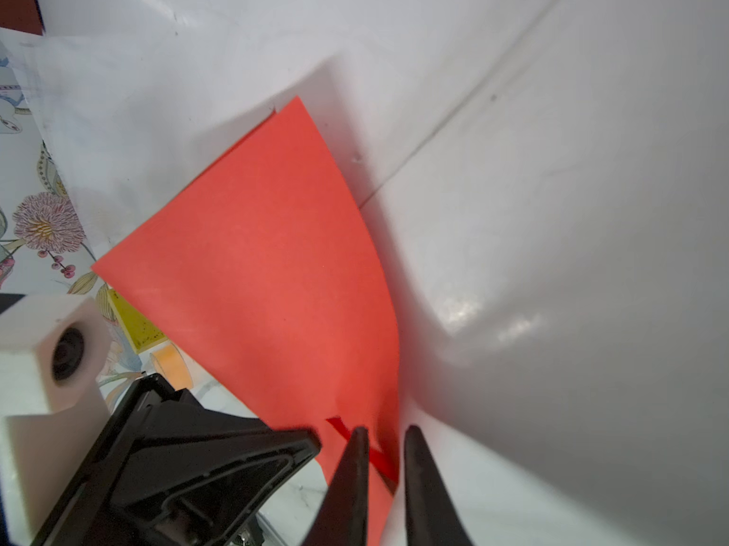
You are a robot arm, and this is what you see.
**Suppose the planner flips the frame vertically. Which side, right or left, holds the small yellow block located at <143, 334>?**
left

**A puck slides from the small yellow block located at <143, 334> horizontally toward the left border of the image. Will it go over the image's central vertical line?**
no

